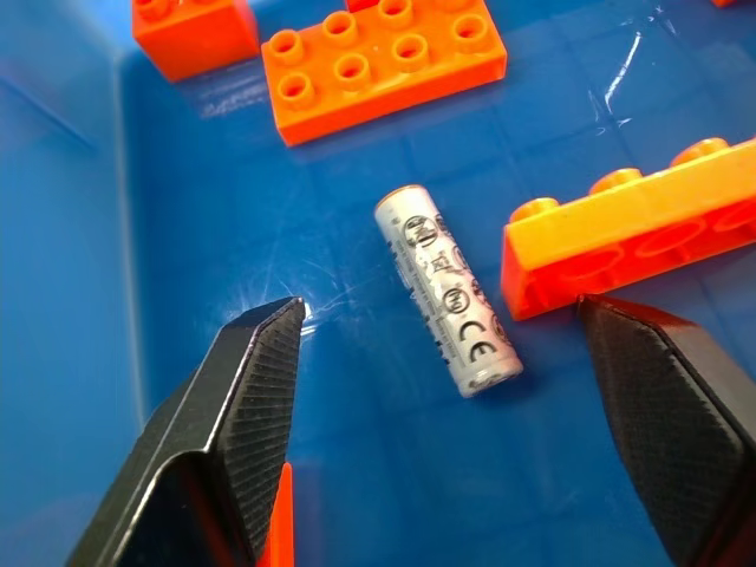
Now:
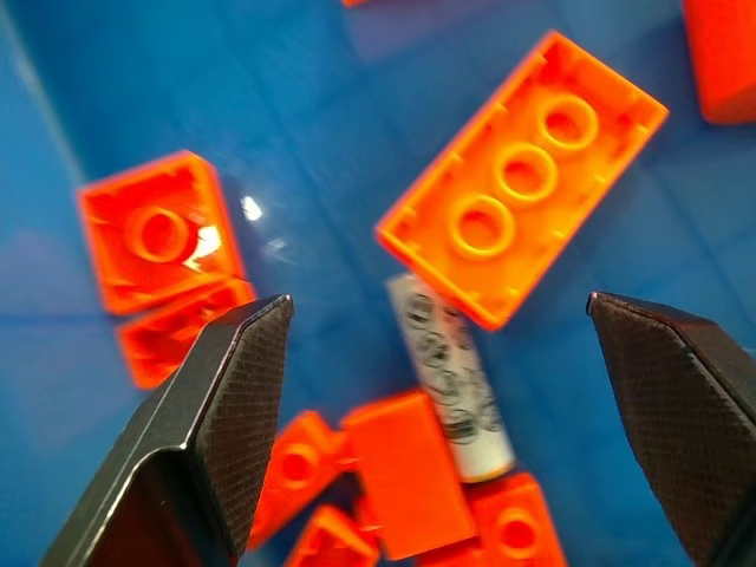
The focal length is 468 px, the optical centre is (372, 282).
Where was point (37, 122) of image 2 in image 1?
[111, 334]
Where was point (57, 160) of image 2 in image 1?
[118, 386]
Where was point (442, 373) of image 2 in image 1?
moved
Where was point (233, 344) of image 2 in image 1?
on the gripper
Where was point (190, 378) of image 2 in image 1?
on the gripper
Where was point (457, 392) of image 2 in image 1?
moved
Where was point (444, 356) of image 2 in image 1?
moved
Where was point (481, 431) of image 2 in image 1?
moved
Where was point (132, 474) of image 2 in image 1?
on the gripper
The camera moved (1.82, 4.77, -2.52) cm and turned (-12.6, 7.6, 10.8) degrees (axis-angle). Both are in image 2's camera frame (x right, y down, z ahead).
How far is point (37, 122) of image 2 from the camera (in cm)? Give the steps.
Match in image 1: (111, 334)
Lens distortion: small
With the camera's turn undone = (111, 334) rotated by (12.6, -7.6, -10.8) degrees = (33, 289)
Disparity in y = 289 − 122 = 167 px
Pixels from centre = 289 − 282 = 7 px
Depth = (focal length × move down − pixels from centre × move ahead) / disparity = (468 × 4.77 − 7 × (-2.52)) / 167 = (2232.36 − (-17.64)) / 167 = 2250 / 167 = 13.5 cm
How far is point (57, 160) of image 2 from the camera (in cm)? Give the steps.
Match in image 1: (118, 386)
Lens distortion: small
With the camera's turn undone = (118, 386) rotated by (12.6, -7.6, -10.8) degrees = (59, 339)
Disparity in y = 339 − 160 = 179 px
Pixels from centre = 339 − 282 = 57 px
Depth = (focal length × move down − pixels from centre × move ahead) / disparity = (468 × 4.77 − 57 × (-2.52)) / 179 = (2232.36 − (-143.64)) / 179 = 2376 / 179 = 13.3 cm
